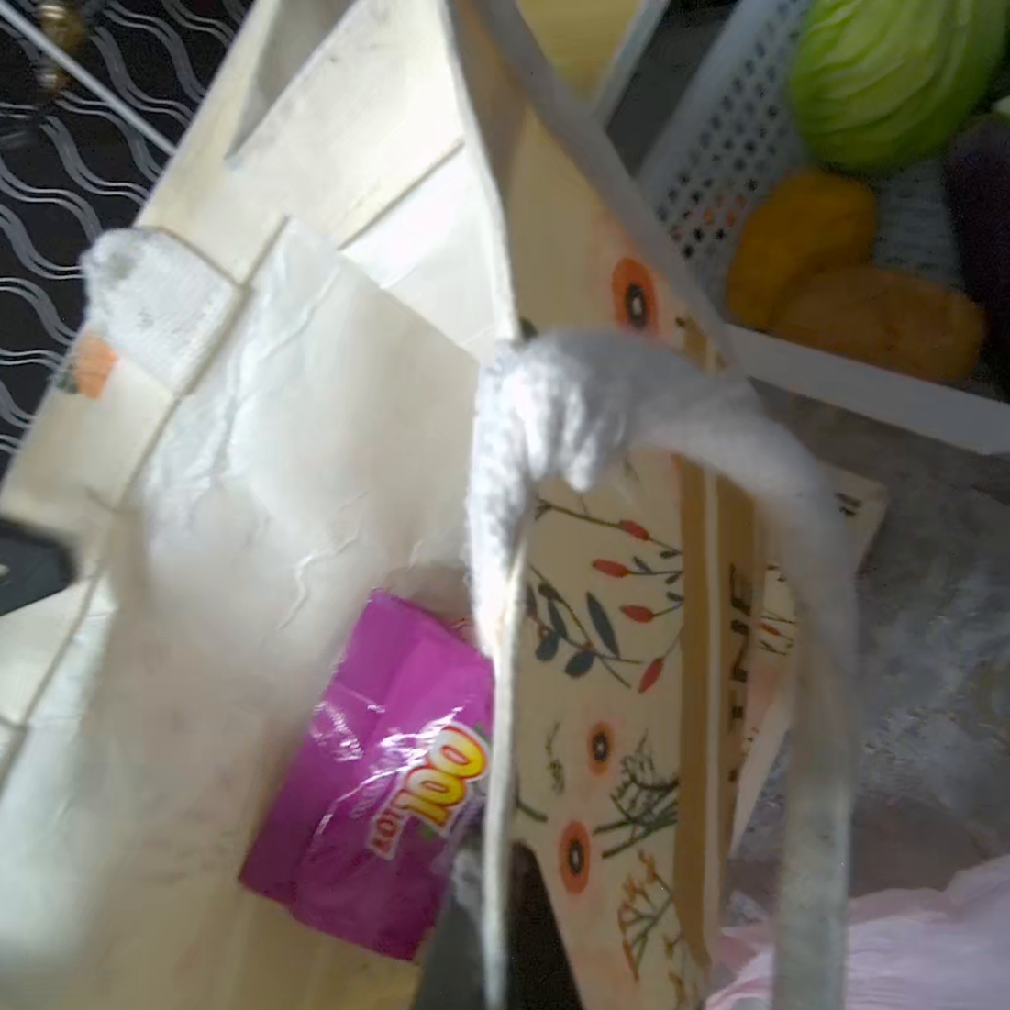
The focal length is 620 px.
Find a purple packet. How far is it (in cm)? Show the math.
Position in the image: (373, 812)
Edges: (321, 930), (458, 638)
Size in pixels = √((458 − 321)² + (930 − 638)²) = 323 px
Real size ≈ 12.7 cm
Distance = focal length × real size ÷ size in pixels = 620 × 12.7 ÷ 323 = 24.4 cm
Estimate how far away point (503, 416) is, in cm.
7.9
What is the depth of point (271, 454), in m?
0.219
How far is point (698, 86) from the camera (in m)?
0.316
